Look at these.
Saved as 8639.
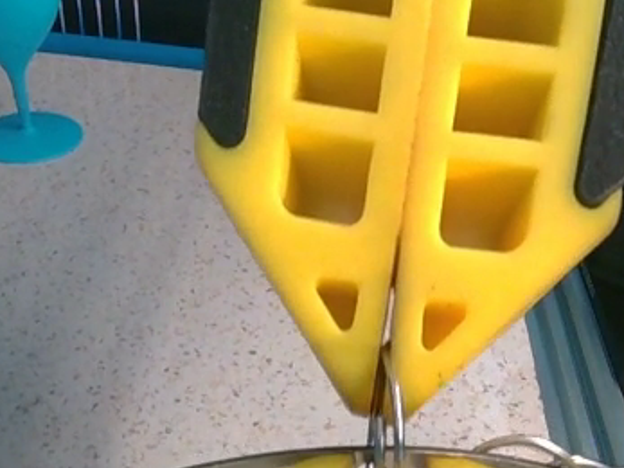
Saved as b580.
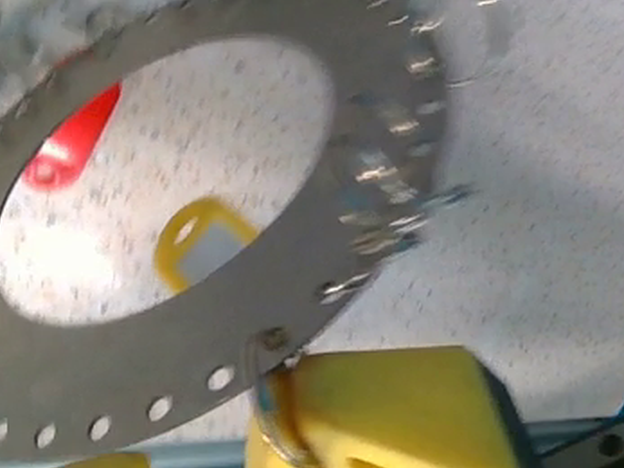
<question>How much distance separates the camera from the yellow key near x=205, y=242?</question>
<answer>Roughly 11.7 in.</answer>
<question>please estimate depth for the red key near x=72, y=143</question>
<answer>Approximately 9.6 in.</answer>
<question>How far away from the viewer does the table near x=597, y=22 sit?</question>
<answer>It's about 14.5 in away.</answer>
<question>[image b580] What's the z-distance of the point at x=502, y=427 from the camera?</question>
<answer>Around 4.5 in.</answer>
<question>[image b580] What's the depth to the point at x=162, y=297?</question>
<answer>11.7 in or so.</answer>
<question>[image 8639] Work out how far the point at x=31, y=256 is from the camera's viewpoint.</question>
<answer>The camera is 16.7 in from the point at x=31, y=256.</answer>
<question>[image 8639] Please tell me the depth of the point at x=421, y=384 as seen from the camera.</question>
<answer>Roughly 3.2 in from the viewpoint.</answer>
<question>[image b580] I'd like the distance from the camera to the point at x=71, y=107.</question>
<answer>Roughly 9.2 in.</answer>
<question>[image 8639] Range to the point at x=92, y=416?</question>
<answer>13.2 in from the camera.</answer>
